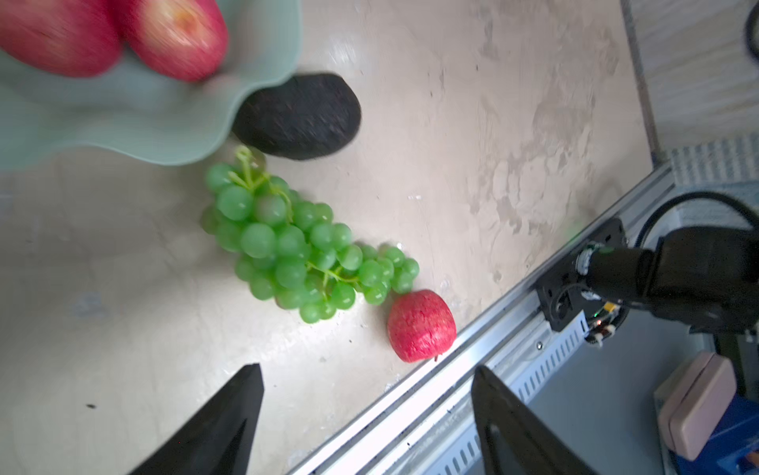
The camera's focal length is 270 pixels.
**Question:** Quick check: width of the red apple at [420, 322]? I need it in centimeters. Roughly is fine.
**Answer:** 5 centimetres.

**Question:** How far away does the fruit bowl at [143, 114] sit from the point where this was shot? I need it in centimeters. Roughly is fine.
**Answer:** 17 centimetres.

